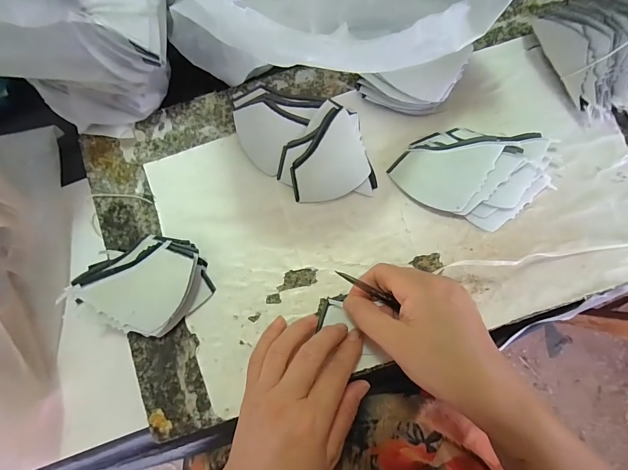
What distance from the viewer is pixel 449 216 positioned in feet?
1.017

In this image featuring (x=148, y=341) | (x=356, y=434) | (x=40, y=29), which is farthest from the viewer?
(x=356, y=434)

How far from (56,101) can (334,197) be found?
0.267m

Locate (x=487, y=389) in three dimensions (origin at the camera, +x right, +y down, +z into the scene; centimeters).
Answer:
(11.0, 9.8, 20.9)

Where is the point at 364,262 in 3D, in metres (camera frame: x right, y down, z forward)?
(0.046, 0.026, 0.306)

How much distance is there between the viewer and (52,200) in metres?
0.320

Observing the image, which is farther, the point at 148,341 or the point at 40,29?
the point at 148,341

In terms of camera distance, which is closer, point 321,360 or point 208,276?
point 321,360

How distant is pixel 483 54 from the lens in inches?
12.94

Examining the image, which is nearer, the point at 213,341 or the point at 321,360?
the point at 321,360

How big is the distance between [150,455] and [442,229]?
424mm

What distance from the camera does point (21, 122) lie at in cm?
36.6

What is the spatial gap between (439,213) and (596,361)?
3.643 feet

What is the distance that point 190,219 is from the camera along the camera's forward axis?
310 millimetres

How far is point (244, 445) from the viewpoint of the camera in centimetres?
24.8

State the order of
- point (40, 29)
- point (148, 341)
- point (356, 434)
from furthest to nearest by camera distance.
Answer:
point (356, 434)
point (148, 341)
point (40, 29)

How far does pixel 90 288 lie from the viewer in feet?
0.907

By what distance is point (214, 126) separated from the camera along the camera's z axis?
32.3cm

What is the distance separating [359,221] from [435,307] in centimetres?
11.5

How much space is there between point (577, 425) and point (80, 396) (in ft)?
4.175

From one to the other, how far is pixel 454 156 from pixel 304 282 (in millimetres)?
178

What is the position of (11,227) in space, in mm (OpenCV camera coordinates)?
(-267, -7, 290)

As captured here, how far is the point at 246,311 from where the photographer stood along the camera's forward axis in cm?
30.1
